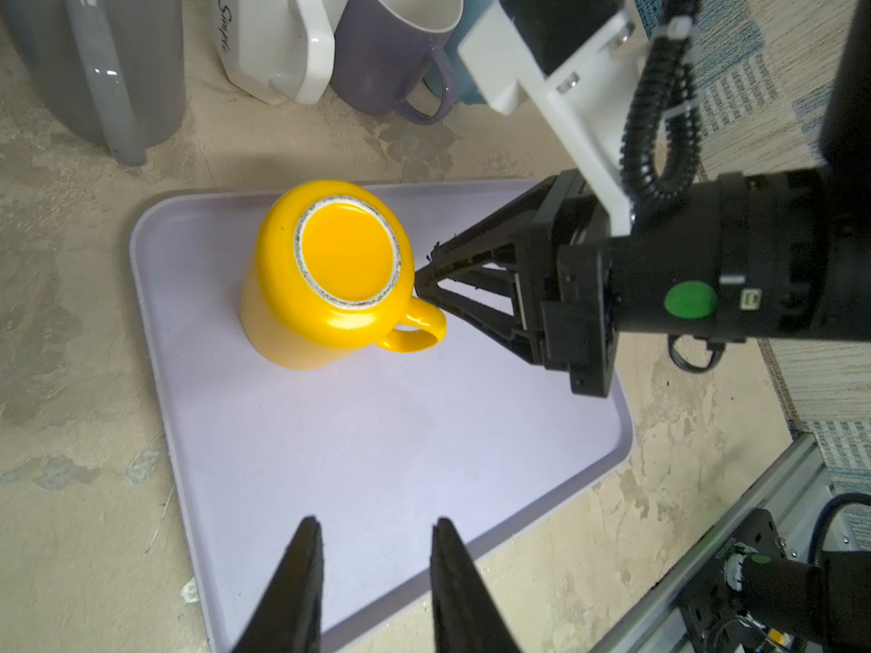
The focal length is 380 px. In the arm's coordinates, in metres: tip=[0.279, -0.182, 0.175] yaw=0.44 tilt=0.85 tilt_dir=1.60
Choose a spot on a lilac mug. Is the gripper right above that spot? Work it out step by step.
Lilac mug: at (390, 36)
Spot straight below the gripper: (279, 486)
Gap right in the picture ≈ 0.037 m
Gap up in the picture ≈ 0.267 m
Picture right, in the arm's axes = (cos(yaw), sin(yaw)) = (cos(0.44), sin(0.44)) = (0.905, 0.426)
Picture up, in the arm's axes = (-sin(yaw), cos(yaw)) = (-0.426, 0.905)
Move = gap right × picture right + gap up × picture up = 0.037 × (0.905, 0.426) + 0.267 × (-0.426, 0.905) = (-0.080, 0.257) m
Goal = tip + move = (0.279, -0.182) + (-0.080, 0.257) = (0.199, 0.075) m
Length of the move = √((-0.080)² + 0.257²) = 0.269 m
Lined up (within 0.02 m)? 0.269 ≥ 0.02, so no
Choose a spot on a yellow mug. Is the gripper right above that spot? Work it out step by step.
Yellow mug: at (330, 274)
Spot straight below the gripper: (279, 486)
Gap right in the picture ≈ -0.003 m
Gap up in the picture ≈ 0.091 m
Picture right, in the arm's axes = (cos(yaw), sin(yaw)) = (cos(0.44), sin(0.44)) = (0.905, 0.426)
Picture up, in the arm's axes = (-sin(yaw), cos(yaw)) = (-0.426, 0.905)
Move = gap right × picture right + gap up × picture up = -0.003 × (0.905, 0.426) + 0.091 × (-0.426, 0.905) = (-0.041, 0.081) m
Goal = tip + move = (0.279, -0.182) + (-0.041, 0.081) = (0.238, -0.101) m
Length of the move = √((-0.041)² + 0.081²) = 0.091 m
Lined up (within 0.02 m)? 0.091 ≥ 0.02, so no
